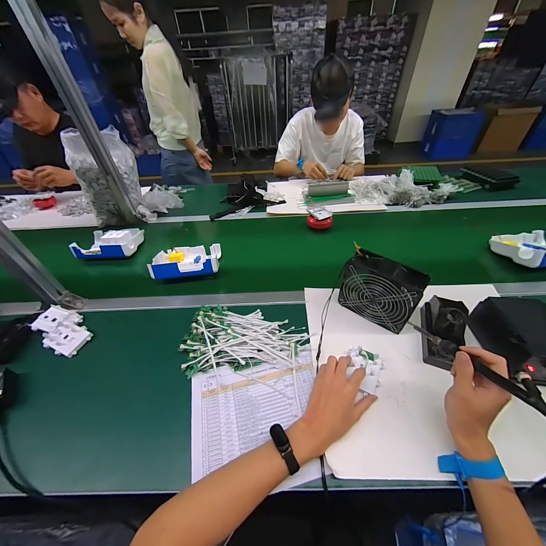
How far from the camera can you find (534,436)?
38.4 cm

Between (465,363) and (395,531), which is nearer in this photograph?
(465,363)

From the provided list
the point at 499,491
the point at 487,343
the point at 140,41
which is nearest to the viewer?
the point at 499,491

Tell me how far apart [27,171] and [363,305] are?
1488mm

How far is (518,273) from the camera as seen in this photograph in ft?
2.100

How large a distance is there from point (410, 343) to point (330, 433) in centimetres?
26.7

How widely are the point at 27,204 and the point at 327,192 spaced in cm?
135.3

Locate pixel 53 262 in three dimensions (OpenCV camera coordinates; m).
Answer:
(-0.684, -0.032, 0.722)

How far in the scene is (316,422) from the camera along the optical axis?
0.362 metres

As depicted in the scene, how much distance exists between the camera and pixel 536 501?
1.603 ft

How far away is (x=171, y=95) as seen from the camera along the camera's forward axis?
1.075 m

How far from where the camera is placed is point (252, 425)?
398 millimetres

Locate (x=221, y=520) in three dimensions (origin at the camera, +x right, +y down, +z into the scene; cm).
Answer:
(-6.5, 30.9, 29.0)

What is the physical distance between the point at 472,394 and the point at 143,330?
654 millimetres

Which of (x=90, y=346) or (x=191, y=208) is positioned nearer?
(x=90, y=346)

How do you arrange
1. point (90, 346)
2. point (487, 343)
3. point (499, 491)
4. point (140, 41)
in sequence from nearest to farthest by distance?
point (499, 491), point (487, 343), point (90, 346), point (140, 41)

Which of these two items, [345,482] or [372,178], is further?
[372,178]

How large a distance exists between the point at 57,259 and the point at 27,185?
643 millimetres

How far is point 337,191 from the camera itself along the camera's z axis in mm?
986

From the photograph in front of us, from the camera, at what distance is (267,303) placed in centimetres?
59.1

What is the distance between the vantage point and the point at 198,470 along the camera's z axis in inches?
13.96

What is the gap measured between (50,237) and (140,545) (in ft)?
2.671

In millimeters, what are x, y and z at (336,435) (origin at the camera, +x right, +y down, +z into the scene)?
(98, 251, 359)
